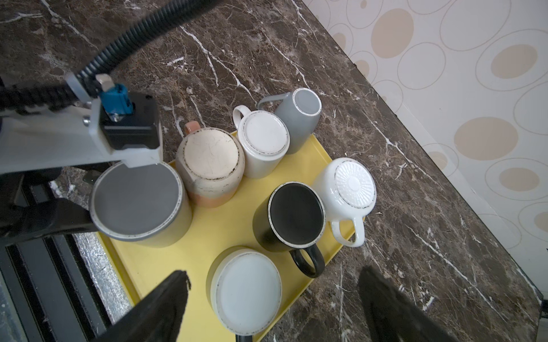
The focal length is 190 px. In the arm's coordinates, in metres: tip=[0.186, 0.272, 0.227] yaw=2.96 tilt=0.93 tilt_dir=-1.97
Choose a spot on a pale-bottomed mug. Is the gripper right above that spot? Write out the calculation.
Pale-bottomed mug: at (249, 293)
Spot straight below the gripper: (238, 270)
Gap right in the picture ≈ 0.013 m
Gap up in the picture ≈ -0.019 m
Picture right, in the arm's axes = (cos(yaw), sin(yaw)) = (cos(2.96), sin(2.96)) = (-0.984, 0.181)
Picture up, in the arm's axes = (-sin(yaw), cos(yaw)) = (-0.181, -0.984)
Move = gap right * picture right + gap up * picture up = 0.013 * (-0.984, 0.181) + (-0.019) * (-0.181, -0.984) = (-0.009, 0.021) m
New position = tip + move = (0.186, 0.272) + (-0.009, 0.021) = (0.177, 0.293) m
Distance to move = sqrt((-0.009)^2 + 0.021^2) = 0.023 m
Lined up (within 0.02 m)? 0.023 >= 0.02, so no
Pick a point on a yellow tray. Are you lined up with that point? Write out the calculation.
Yellow tray: at (207, 234)
Spot straight below the gripper: (238, 270)
Gap right in the picture ≈ -0.036 m
Gap up in the picture ≈ 0.044 m
Picture right, in the arm's axes = (cos(yaw), sin(yaw)) = (cos(2.96), sin(2.96)) = (-0.984, 0.181)
Picture up, in the arm's axes = (-sin(yaw), cos(yaw)) = (-0.181, -0.984)
Move = gap right * picture right + gap up * picture up = -0.036 * (-0.984, 0.181) + 0.044 * (-0.181, -0.984) = (0.027, -0.050) m
New position = tip + move = (0.186, 0.272) + (0.027, -0.050) = (0.213, 0.222) m
Distance to move = sqrt(0.027^2 + (-0.050)^2) = 0.057 m
Lined up (within 0.02 m)? 0.057 >= 0.02, so no
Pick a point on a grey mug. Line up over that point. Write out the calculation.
Grey mug: at (136, 201)
Spot straight below the gripper: (238, 270)
Gap right in the picture ≈ -0.101 m
Gap up in the picture ≈ 0.055 m
Picture right, in the arm's axes = (cos(yaw), sin(yaw)) = (cos(2.96), sin(2.96)) = (-0.984, 0.181)
Picture up, in the arm's axes = (-sin(yaw), cos(yaw)) = (-0.181, -0.984)
Move = gap right * picture right + gap up * picture up = -0.101 * (-0.984, 0.181) + 0.055 * (-0.181, -0.984) = (0.089, -0.072) m
New position = tip + move = (0.186, 0.272) + (0.089, -0.072) = (0.275, 0.200) m
Distance to move = sqrt(0.089^2 + (-0.072)^2) = 0.114 m
Already lined up (within 0.02 m)? 0.114 >= 0.02, so no
